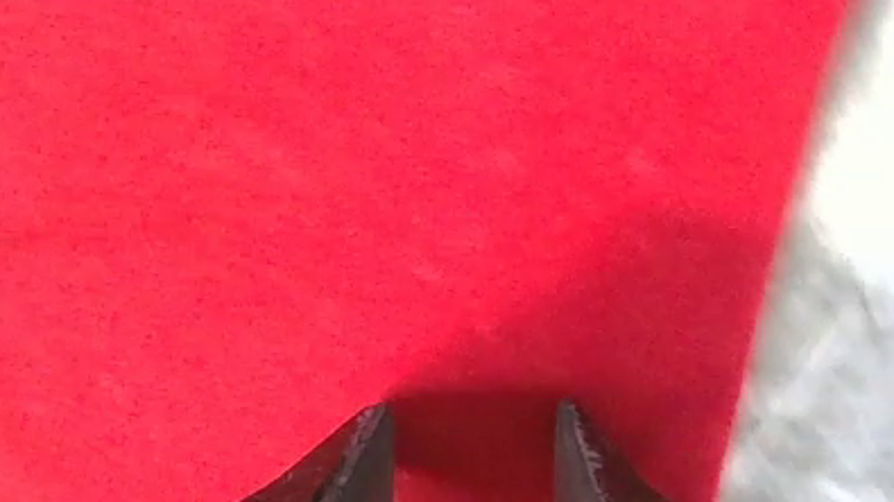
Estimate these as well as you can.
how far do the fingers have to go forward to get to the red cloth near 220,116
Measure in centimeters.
The red cloth near 220,116 is 3.6 cm ahead.
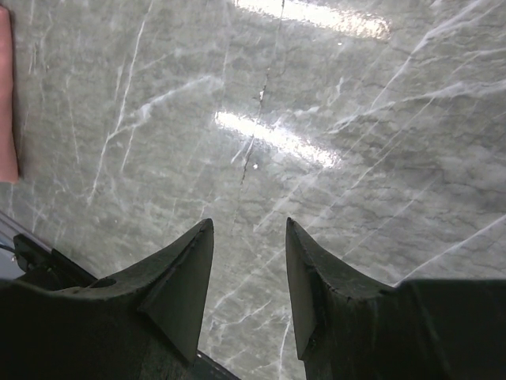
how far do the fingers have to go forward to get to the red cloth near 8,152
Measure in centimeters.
The red cloth near 8,152 is 20.8 cm ahead.
